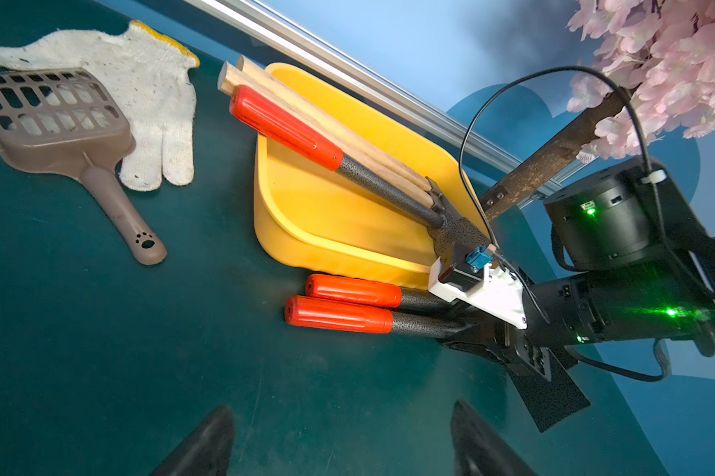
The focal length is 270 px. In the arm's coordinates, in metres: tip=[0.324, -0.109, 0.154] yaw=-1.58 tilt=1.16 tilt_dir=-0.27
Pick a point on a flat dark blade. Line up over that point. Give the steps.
Flat dark blade: pixel (550, 393)
Going straight down, the gripper lands at: (239, 436)
Error right in the picture ≈ 0.264 m
Error up in the picture ≈ 0.035 m
Picture right, in the arm's axes = (cos(yaw), sin(yaw)) = (cos(-1.58), sin(-1.58)) = (-0.009, -1.000)
Picture up, in the arm's axes = (-sin(yaw), cos(yaw)) = (1.000, -0.009)
Move = error right * picture right + error up * picture up = 0.264 * (-0.009, -1.000) + 0.035 * (1.000, -0.009) = (0.033, -0.264) m
Target = tip + move = (0.324, -0.109) + (0.033, -0.264) = (0.357, -0.373) m
Distance to move = sqrt(0.033^2 + (-0.264)^2) = 0.266 m
Lined up before the move (within 0.02 m)? 0.266 >= 0.02, so no
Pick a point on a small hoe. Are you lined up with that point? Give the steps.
Small hoe: pixel (338, 314)
Going straight down, the gripper lands at: (239, 436)
Error right in the picture ≈ 0.065 m
Error up in the picture ≈ 0.090 m
Picture right, in the arm's axes = (cos(yaw), sin(yaw)) = (cos(-1.58), sin(-1.58)) = (-0.009, -1.000)
Picture up, in the arm's axes = (-sin(yaw), cos(yaw)) = (1.000, -0.009)
Move = error right * picture right + error up * picture up = 0.065 * (-0.009, -1.000) + 0.090 * (1.000, -0.009) = (0.089, -0.066) m
Target = tip + move = (0.324, -0.109) + (0.089, -0.066) = (0.413, -0.175) m
Distance to move = sqrt(0.089^2 + (-0.066)^2) = 0.111 m
Lined up (within 0.02 m)? 0.111 >= 0.02, so no
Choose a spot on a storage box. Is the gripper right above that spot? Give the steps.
Storage box: pixel (285, 247)
Going straight down, the gripper lands at: (239, 436)
Error right in the picture ≈ 0.003 m
Error up in the picture ≈ 0.129 m
Picture right, in the arm's axes = (cos(yaw), sin(yaw)) = (cos(-1.58), sin(-1.58)) = (-0.009, -1.000)
Picture up, in the arm's axes = (-sin(yaw), cos(yaw)) = (1.000, -0.009)
Move = error right * picture right + error up * picture up = 0.003 * (-0.009, -1.000) + 0.129 * (1.000, -0.009) = (0.129, -0.004) m
Target = tip + move = (0.324, -0.109) + (0.129, -0.004) = (0.453, -0.113) m
Distance to move = sqrt(0.129^2 + (-0.004)^2) = 0.129 m
Lined up (within 0.02 m)? 0.129 >= 0.02, so no
